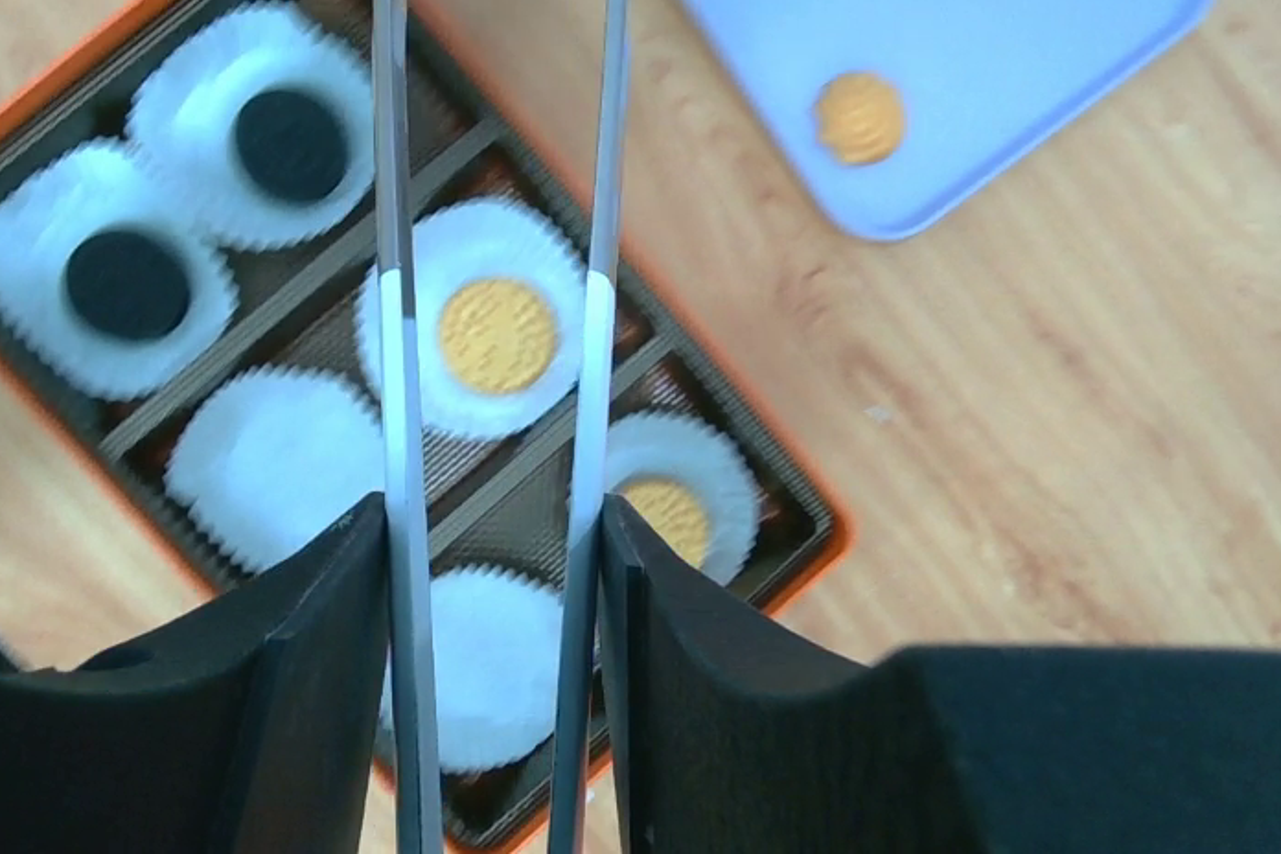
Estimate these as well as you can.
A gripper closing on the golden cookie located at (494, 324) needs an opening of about 4.9 cm.
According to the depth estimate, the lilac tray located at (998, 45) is 35.8 cm from the camera.
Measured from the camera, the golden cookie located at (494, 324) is 32.7 cm away.
